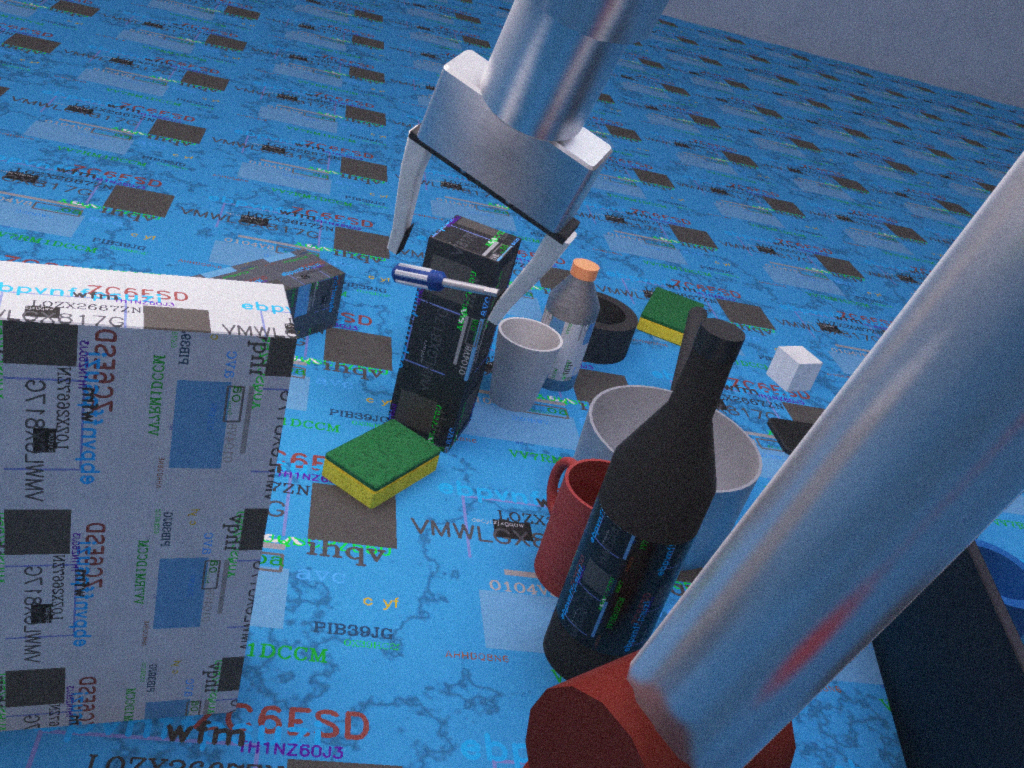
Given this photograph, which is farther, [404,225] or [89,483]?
[404,225]

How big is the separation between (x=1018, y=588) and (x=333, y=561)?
2.200ft

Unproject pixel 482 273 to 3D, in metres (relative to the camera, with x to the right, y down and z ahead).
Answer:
(-0.026, -0.098, 0.868)

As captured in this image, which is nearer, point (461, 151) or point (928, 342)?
point (928, 342)

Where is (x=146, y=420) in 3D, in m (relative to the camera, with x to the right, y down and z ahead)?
(-0.189, 0.019, 0.506)

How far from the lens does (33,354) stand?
46.7 centimetres

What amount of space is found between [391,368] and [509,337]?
0.441 feet

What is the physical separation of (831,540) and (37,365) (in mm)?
376

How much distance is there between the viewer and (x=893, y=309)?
1656 millimetres

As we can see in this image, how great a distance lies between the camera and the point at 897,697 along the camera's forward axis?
31.41 inches

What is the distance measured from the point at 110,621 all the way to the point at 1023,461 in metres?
0.488

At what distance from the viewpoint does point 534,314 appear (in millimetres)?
1282

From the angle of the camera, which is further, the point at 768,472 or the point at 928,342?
the point at 768,472

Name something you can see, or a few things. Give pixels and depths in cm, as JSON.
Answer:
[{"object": "cube", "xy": [794, 368], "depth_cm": 126.4}, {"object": "box", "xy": [451, 331], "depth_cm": 90.2}]

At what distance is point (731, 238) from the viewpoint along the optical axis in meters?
1.757

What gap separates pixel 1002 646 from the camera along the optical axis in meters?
0.613

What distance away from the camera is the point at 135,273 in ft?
1.702

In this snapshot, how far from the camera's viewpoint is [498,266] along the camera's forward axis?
86.3 cm
